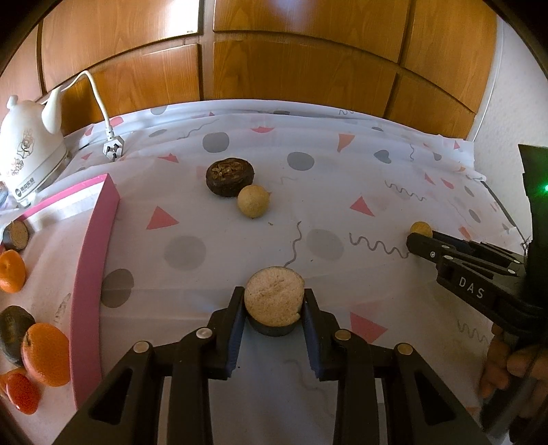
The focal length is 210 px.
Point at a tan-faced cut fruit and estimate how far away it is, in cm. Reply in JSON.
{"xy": [274, 297], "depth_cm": 10.1}
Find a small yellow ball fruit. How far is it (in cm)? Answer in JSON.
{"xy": [421, 228], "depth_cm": 15.9}
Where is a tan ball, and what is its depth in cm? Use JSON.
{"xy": [252, 201], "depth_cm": 15.6}
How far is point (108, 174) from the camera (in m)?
0.137
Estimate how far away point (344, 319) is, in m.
0.117
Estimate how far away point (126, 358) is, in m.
0.053
